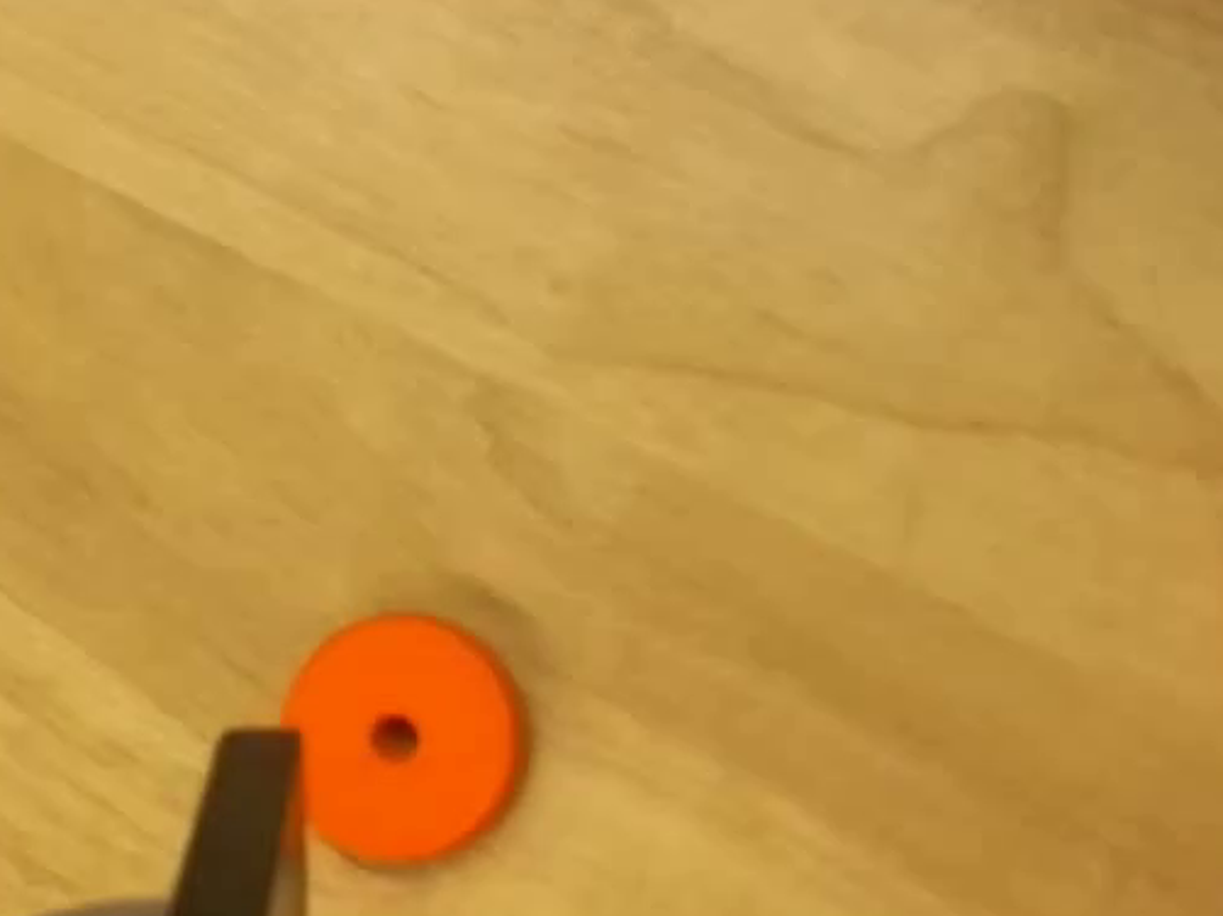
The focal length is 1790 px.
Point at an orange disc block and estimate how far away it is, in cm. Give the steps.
Position in the image: (439, 749)
Opposite edges: (379, 614), (437, 863)
Size in the image = sqrt((437 - 379)^2 + (863 - 614)^2) = 256 px
Physical size ≈ 3.8 cm
Depth = focal length * physical size / size in the image = 1790 * 3.8 / 256 = 26.6 cm
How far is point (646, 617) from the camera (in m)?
0.268
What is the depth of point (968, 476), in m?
0.259
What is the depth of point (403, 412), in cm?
27.6
